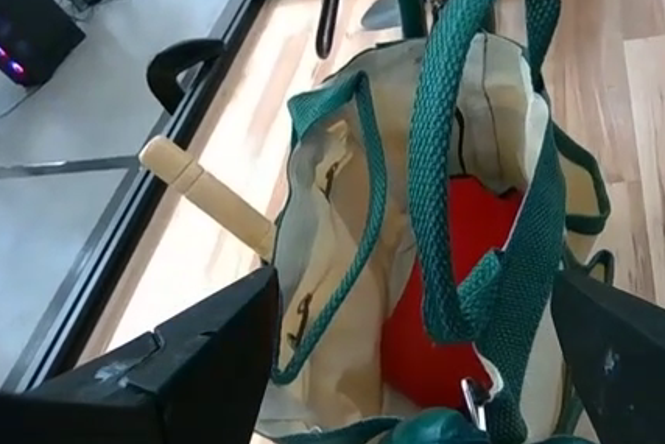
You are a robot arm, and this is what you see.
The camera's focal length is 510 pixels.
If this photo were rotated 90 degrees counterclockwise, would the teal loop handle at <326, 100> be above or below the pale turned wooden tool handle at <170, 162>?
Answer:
Above.
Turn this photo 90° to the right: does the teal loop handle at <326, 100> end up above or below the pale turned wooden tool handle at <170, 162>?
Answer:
Below.
